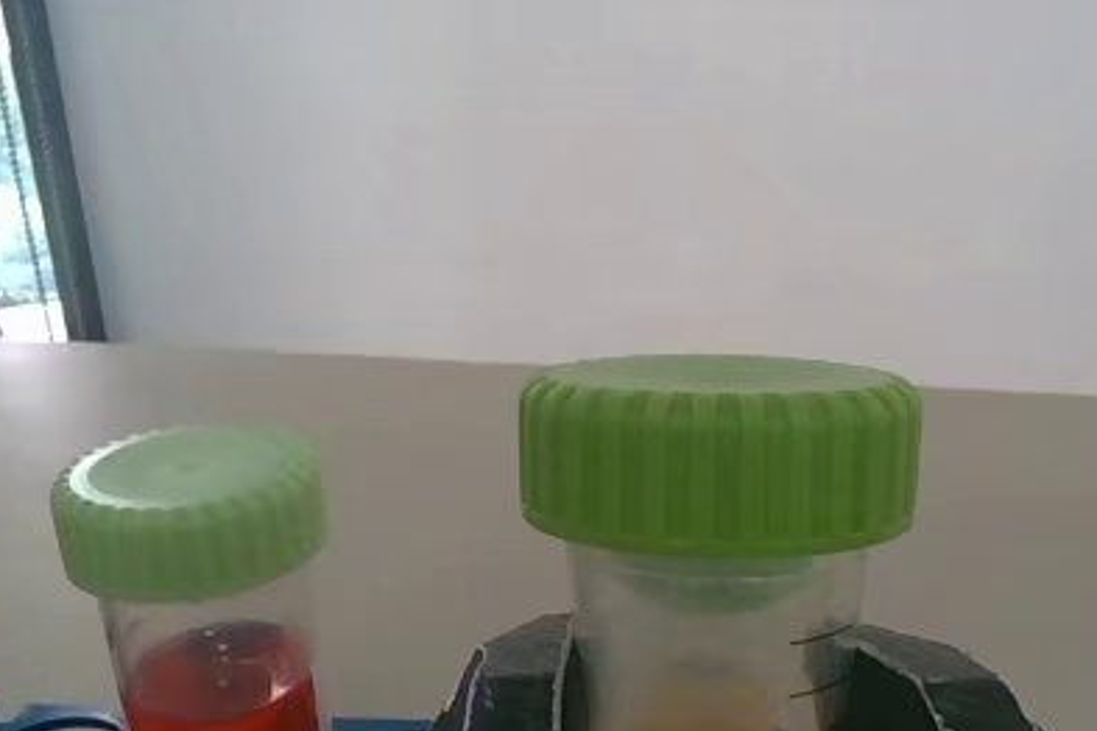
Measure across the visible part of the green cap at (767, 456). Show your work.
Physical size ~ 3.0 cm
Opposite edges: (523, 456), (916, 456)
Size in the image = 916 - 523 = 393 px
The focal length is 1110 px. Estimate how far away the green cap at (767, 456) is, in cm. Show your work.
Depth = focal length * physical size / size in the image = 1110 * 3.0 / 393 = 8.5 cm
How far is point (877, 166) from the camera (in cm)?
80.8
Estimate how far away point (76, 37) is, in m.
0.859
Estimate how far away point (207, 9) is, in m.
0.837
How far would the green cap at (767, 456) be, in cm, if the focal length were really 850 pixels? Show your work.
Depth = focal length * physical size / size in the image = 850 * 3.0 / 393 = 6.5 cm
